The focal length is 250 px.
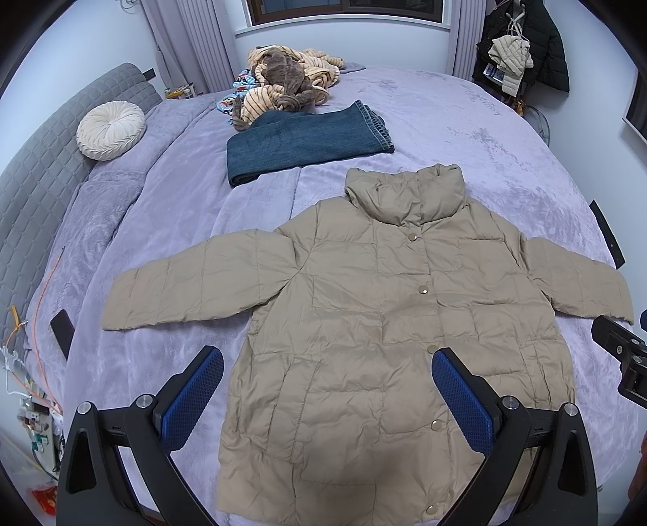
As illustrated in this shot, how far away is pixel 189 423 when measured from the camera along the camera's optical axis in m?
0.07

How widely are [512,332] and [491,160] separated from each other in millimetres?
523

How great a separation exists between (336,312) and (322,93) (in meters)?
0.76

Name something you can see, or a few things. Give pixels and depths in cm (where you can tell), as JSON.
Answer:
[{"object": "beige quilted puffer jacket", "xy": [363, 324], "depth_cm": 33.6}, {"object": "round white cushion", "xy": [111, 128]}, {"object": "grey headboard", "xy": [48, 170]}]

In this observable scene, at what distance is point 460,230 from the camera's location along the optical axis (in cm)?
39.1

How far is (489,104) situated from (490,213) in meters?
0.76

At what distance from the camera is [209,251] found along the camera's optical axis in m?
0.41

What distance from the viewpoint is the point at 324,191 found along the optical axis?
51.0cm

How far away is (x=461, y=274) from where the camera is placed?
366 mm

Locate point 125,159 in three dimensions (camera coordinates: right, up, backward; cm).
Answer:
(-84.1, 49.2, -70.6)

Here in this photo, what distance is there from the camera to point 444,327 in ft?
1.04

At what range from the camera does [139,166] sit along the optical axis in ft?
2.34

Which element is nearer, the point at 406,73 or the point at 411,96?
the point at 411,96

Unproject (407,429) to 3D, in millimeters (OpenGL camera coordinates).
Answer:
(97, -183, -248)

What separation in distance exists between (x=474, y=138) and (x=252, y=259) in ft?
2.44

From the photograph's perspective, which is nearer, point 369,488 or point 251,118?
point 369,488

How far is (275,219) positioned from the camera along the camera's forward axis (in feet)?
1.58
